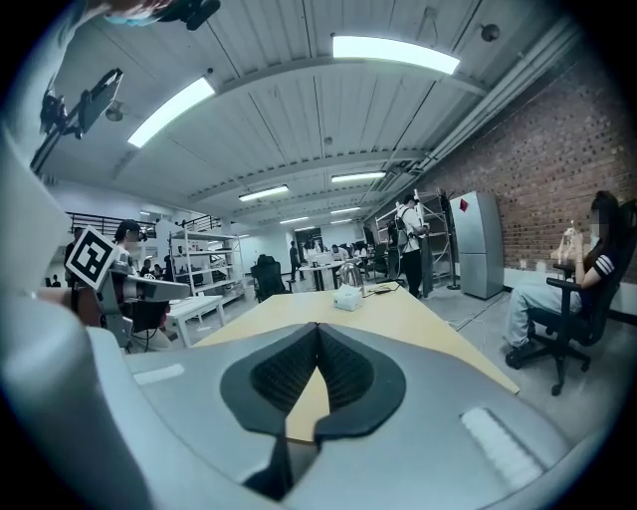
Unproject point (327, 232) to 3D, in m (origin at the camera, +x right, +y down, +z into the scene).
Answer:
(0.311, -0.583, 5.232)

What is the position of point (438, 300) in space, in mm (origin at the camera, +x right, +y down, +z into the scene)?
(1850, 795, 1903)

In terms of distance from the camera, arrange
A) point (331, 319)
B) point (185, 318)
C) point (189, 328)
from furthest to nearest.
point (189, 328)
point (185, 318)
point (331, 319)

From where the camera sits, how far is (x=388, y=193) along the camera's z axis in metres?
4.530

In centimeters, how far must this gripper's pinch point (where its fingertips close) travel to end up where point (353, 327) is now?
53.1

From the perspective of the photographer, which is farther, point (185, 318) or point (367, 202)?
point (367, 202)

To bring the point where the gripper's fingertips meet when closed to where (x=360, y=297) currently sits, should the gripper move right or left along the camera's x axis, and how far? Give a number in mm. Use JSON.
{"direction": "right", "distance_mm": 219}

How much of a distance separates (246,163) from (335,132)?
1.677m

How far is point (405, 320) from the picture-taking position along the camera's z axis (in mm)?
506

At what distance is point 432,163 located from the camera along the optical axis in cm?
243.4

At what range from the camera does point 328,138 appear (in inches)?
84.82

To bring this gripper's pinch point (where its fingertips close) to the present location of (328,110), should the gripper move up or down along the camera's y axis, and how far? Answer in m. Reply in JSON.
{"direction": "up", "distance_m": 1.886}

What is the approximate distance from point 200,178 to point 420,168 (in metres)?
4.645

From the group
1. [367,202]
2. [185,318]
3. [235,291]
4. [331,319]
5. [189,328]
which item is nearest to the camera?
[331,319]

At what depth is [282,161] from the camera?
2.600m

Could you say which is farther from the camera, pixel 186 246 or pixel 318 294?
pixel 186 246

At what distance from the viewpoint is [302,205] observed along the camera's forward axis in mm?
4782

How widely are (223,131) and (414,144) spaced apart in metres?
3.393

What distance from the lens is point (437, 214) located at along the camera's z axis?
262.8 cm

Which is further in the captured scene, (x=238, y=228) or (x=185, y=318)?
(x=238, y=228)

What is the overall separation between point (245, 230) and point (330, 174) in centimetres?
346.2

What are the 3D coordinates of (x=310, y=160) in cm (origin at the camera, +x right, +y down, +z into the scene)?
(-17.8, -173.8, 270.7)

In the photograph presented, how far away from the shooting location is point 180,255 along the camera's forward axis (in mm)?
2444

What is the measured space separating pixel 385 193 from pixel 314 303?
481.2 centimetres

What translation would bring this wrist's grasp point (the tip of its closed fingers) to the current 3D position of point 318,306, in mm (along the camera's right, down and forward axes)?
(6, 281, 738)

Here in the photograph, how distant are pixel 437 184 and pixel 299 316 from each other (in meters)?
3.712

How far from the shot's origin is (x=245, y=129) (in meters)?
1.632
